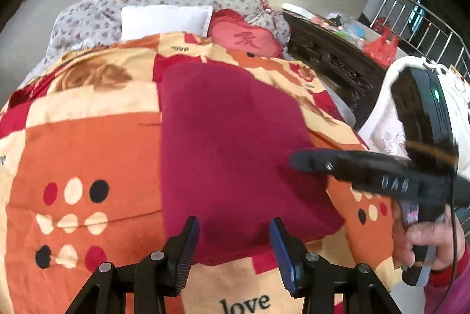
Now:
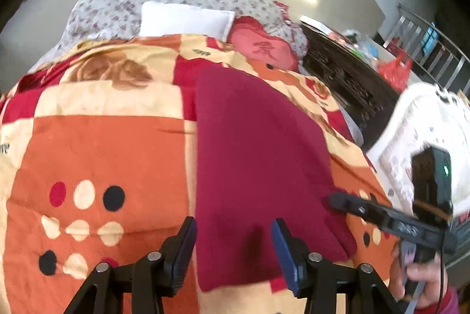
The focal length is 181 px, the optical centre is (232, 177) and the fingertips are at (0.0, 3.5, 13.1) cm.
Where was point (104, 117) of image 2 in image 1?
[88, 119]
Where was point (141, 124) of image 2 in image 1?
[121, 122]
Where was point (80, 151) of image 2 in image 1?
[68, 153]
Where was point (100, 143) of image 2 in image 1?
[85, 143]
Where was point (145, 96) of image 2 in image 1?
[123, 96]
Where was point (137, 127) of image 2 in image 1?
[117, 125]
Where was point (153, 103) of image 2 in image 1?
[132, 101]
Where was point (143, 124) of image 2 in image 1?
[123, 121]
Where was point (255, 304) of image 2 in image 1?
[238, 286]
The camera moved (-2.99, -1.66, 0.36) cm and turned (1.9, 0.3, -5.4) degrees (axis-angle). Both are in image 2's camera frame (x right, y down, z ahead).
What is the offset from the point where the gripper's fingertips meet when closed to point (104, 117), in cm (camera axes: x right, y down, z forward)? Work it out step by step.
Same point in image 1: (88, 119)
Lens distortion: too large to triangulate
Depth ≈ 19.1 cm
Right of the camera ≈ -17.4 cm
Down from the camera ≈ -8.2 cm
Offset = (right, down, depth) − fingertips = (-17.4, -8.2, 19.1) − (0.0, 3.5, 13.1) = (-17.4, -11.7, 6.0) cm
If I closed now, would that point be between the fingertips? no
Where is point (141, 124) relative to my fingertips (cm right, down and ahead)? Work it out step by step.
Same point in image 1: (121, 122)
Lens distortion: too large to triangulate
Depth ≈ 21.1 cm
Right of the camera ≈ -12.2 cm
Down from the camera ≈ -7.0 cm
Offset = (right, down, depth) − fingertips = (-12.2, -7.0, 21.1) − (0.0, 3.5, 13.1) = (-12.2, -10.5, 8.0) cm
If I closed now, would that point be between the fingertips? no
